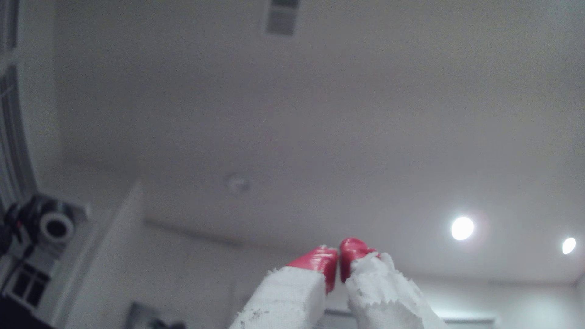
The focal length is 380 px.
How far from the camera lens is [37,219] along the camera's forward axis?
308mm
